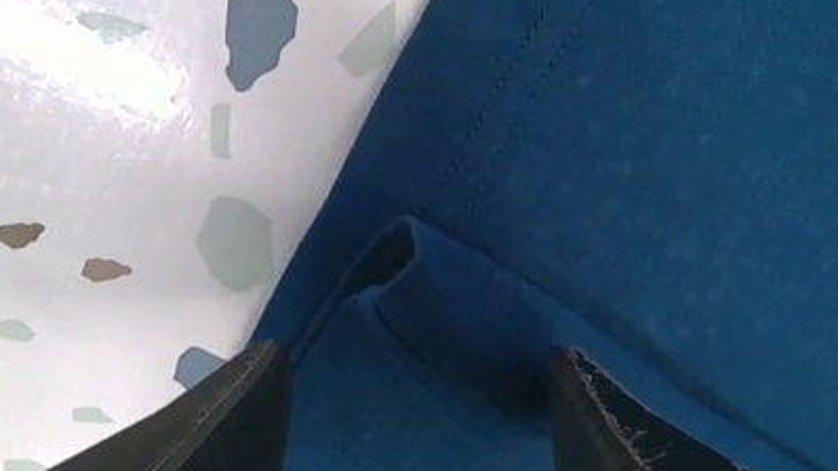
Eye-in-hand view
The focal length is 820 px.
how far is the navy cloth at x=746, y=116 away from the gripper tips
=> Roughly 0.081 m.
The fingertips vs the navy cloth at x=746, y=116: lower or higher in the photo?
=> Lower.
